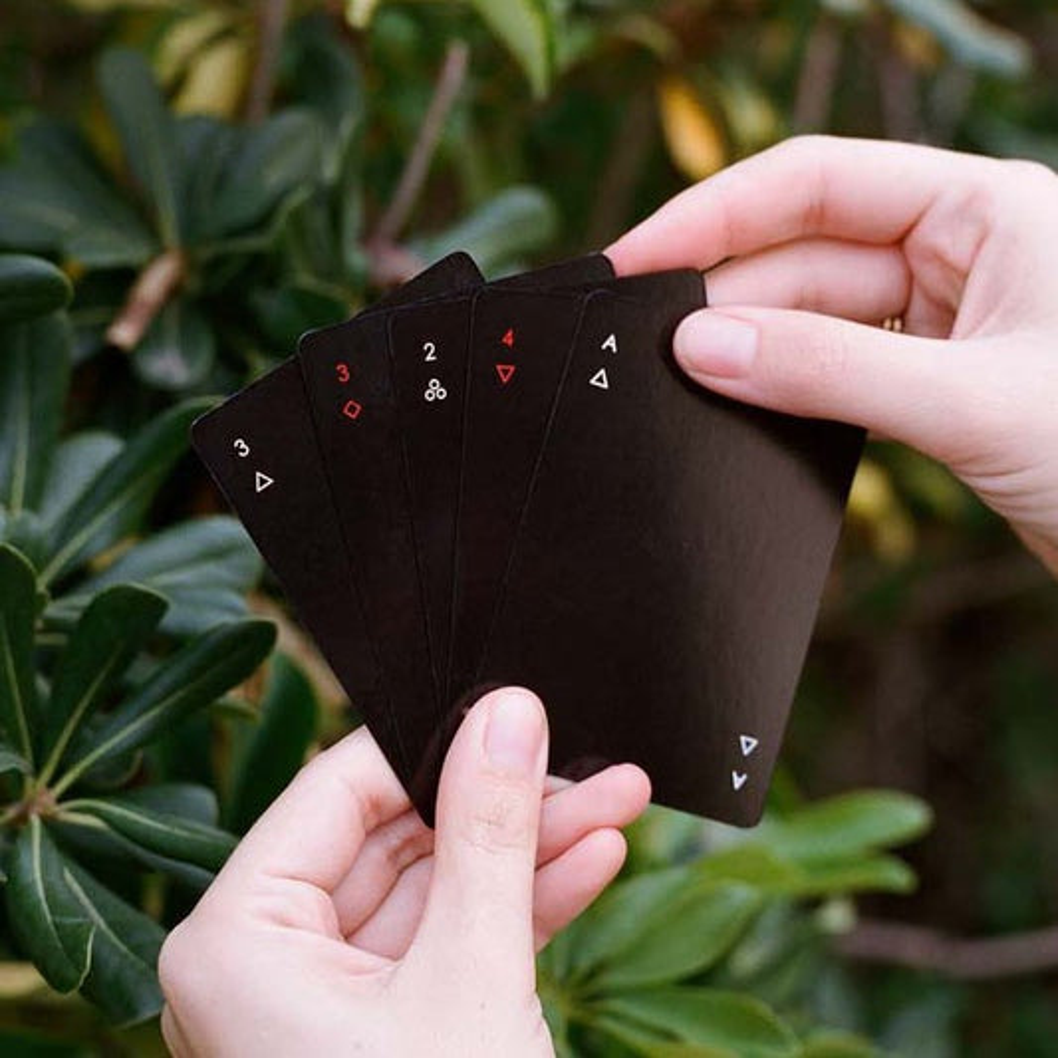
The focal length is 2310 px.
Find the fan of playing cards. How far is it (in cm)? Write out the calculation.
Position in the image: (544, 523)
Opposite edges: (253, 386), (806, 648)
Size in pixels = √((806 − 253)² + (648 − 386)²) = 612 px
True size ≈ 11.9 cm
Depth = focal length × true size ÷ size in pixels = 2310 × 11.9 ÷ 612 = 44.9 cm
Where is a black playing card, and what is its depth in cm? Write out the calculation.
Position in the image: (667, 562)
Opposite edges: (663, 276), (671, 804)
Size in pixels = √((671 − 663)² + (804 − 276)²) = 528 px
True size ≈ 10.5 cm
Depth = focal length × true size ÷ size in pixels = 2310 × 10.5 ÷ 528 = 45.9 cm
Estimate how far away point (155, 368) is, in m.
0.503
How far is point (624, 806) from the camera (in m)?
0.449
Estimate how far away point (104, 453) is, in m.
0.484
